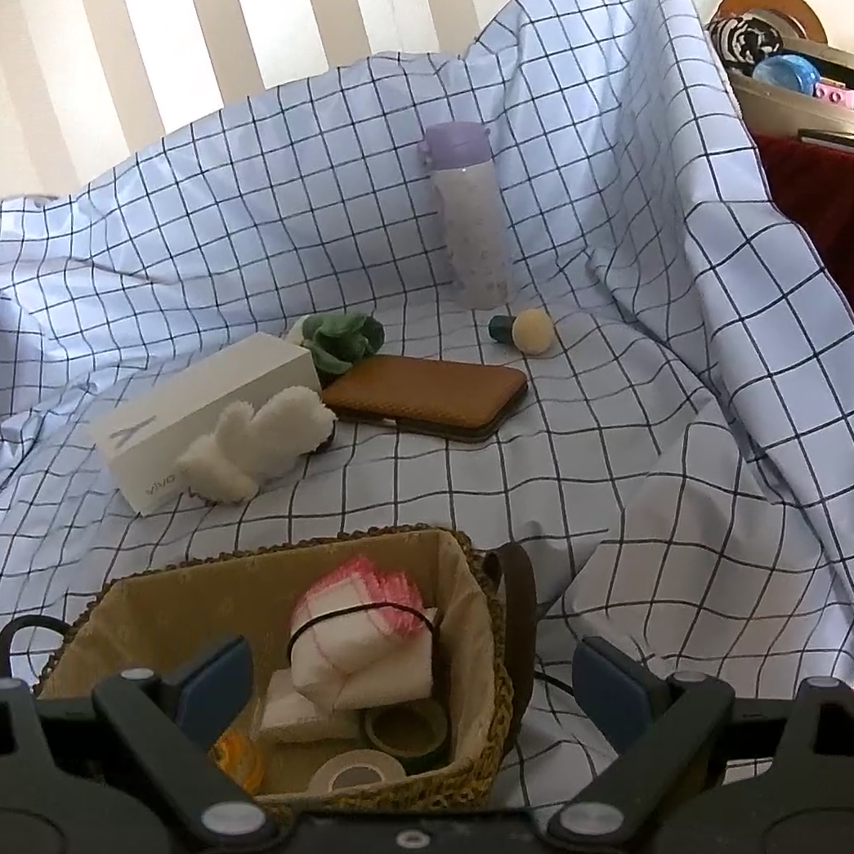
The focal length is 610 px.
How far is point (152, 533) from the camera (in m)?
0.410
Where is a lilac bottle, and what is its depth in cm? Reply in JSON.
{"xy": [471, 211], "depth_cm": 52.3}
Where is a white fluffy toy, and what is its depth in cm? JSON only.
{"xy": [259, 435], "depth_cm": 38.7}
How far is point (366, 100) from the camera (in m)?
0.537
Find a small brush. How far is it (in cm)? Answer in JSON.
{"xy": [525, 329], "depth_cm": 47.9}
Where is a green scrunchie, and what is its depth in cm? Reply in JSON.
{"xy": [341, 342], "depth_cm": 49.8}
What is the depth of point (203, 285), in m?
0.621
